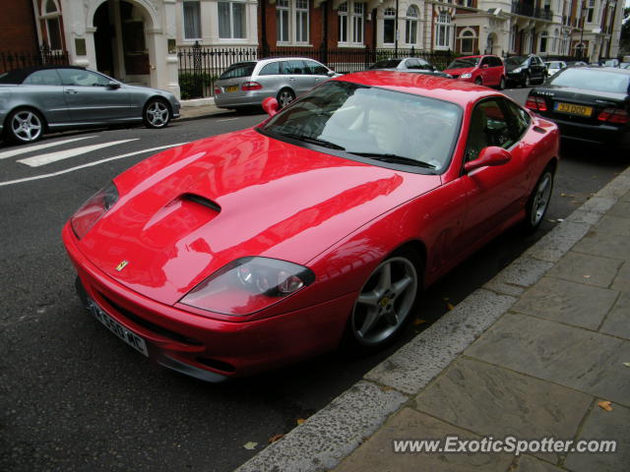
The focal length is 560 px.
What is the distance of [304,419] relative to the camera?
2703 mm

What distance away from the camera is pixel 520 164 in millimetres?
4520

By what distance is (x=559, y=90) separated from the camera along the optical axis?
936 centimetres

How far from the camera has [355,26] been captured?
30.1m

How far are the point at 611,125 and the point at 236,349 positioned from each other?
27.4 ft

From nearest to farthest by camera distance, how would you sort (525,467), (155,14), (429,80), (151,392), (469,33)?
(525,467), (151,392), (429,80), (155,14), (469,33)

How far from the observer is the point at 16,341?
3.14 m

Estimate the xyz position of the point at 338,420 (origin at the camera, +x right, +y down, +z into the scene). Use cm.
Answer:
(11, 85, 257)

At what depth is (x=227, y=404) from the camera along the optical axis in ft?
9.04

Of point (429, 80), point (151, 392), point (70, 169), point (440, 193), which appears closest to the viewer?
point (151, 392)

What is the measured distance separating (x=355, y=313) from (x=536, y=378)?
99cm

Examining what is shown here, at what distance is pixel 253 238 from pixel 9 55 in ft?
52.6

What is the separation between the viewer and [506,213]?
4.51 m

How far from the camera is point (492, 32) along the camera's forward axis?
4381 centimetres

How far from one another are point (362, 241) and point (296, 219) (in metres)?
0.35

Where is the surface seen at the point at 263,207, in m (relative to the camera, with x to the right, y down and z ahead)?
(-0.27, -0.15, 2.95)

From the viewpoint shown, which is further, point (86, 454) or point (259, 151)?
point (259, 151)

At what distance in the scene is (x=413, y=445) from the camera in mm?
2371

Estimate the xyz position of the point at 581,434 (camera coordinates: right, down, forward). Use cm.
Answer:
(117, 88, 247)

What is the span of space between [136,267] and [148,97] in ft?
33.8

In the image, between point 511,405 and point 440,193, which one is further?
point 440,193

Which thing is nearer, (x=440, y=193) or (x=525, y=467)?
(x=525, y=467)

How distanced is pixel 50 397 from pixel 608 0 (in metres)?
85.4
